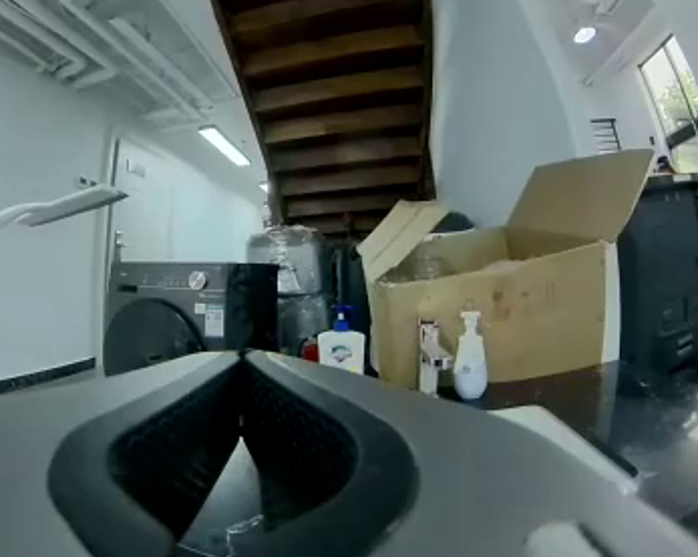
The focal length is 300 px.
In this image, the depth of pixel x=330, y=131 is roughly 1.997 meters.
The picture puts the squeegee near x=13, y=216 at a depth of 0.168 meters.
The straight-line distance between pixel x=330, y=131 and the squeegee near x=13, y=216 is 2.086 meters.
Pixel x=363, y=67 appears at a camera distance of 1.696 meters.
Of pixel x=23, y=258 and pixel x=427, y=226, the one in front from the camera's view is pixel x=427, y=226.
The z-distance from the camera to pixel x=186, y=31 is 1.291 meters.
